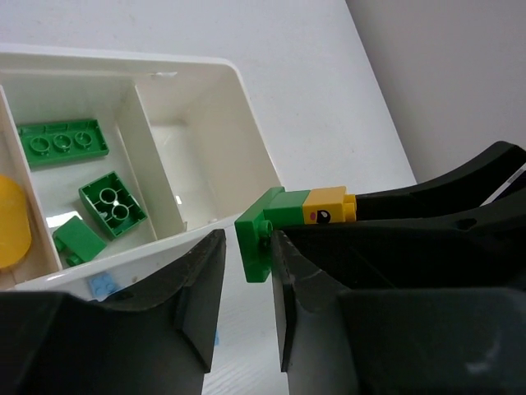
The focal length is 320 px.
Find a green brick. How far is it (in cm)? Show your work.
Position in the image: (283, 211)
Opposite edges: (264, 213), (302, 207)
Apparent size = √((302 − 264)² + (213 − 207)²) = 38 px
Physical size ≈ 1.9 cm
Distance from the camera = focal length × physical size ÷ apparent size = 320 × 1.9 ÷ 38 = 16.0 cm
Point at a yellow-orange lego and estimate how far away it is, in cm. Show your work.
Position in the image: (327, 205)
Opposite edges: (302, 206), (355, 203)
Apparent size = √((355 − 302)² + (206 − 203)²) = 53 px
Physical size ≈ 2.6 cm
Distance from the camera = focal length × physical size ÷ apparent size = 320 × 2.6 ÷ 53 = 15.7 cm
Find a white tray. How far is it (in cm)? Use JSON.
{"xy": [179, 129], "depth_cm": 34.3}
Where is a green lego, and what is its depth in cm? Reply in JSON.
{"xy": [55, 143], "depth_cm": 25.3}
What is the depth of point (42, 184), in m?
0.251
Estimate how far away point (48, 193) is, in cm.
25.1
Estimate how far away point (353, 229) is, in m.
0.141
